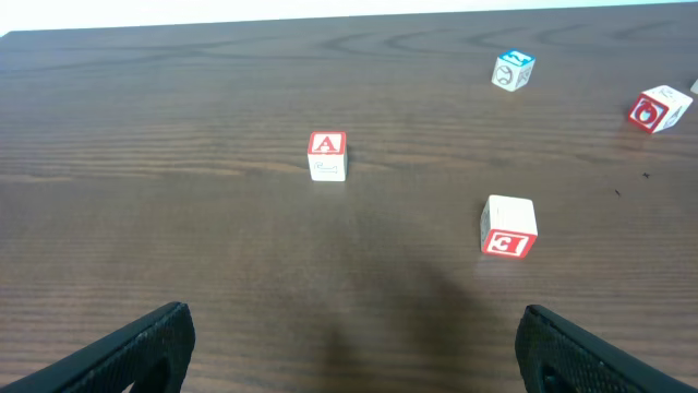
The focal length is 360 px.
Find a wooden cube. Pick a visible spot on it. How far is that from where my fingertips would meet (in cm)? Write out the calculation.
Where the fingertips would meet: pixel (348, 322), depth: about 9.5 cm
Wooden cube: pixel (507, 219), depth: about 23.7 cm
Ahead = object depth - fingertip depth = 23.7 - 9.5 = 14.2 cm
Right of the fingertips: about 10.5 cm
Down from the fingertips: about -1.8 cm
Distance = sqrt(ahead^2 + right^2 + down^2) = sqrt(14.2^2 + 10.5^2 + (-1.8)^2) = 17.8 cm
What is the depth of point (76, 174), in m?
0.329
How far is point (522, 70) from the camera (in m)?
0.375
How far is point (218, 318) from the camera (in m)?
0.229
